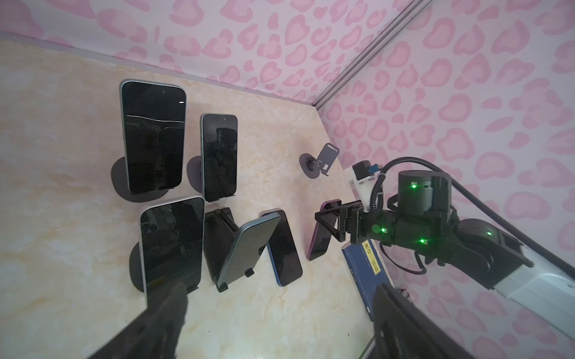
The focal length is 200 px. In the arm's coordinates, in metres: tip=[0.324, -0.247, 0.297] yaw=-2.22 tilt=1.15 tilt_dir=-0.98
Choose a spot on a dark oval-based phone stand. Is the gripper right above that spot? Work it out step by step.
Dark oval-based phone stand: at (194, 163)
Going straight down, the gripper lands at: (159, 311)
Gap right in the picture ≈ -0.005 m (as if seen from straight overhead; perspective puts the point's pixel right of the landing spot)
Gap up in the picture ≈ 0.240 m
Picture right, in the arm's axes = (cos(yaw), sin(yaw)) = (cos(-2.22), sin(-2.22)) = (-0.605, -0.797)
Picture up, in the arm's axes = (-sin(yaw), cos(yaw)) = (0.797, -0.605)
Move = gap right × picture right + gap up × picture up = -0.005 × (-0.605, -0.797) + 0.240 × (0.797, -0.605) = (0.194, -0.141) m
Goal = tip + move = (0.324, -0.247) + (0.194, -0.141) = (0.518, -0.388) m
Length of the move = √(0.194² + (-0.141)²) = 0.240 m
Lined up (within 0.02 m)? 0.240 ≥ 0.02, so no
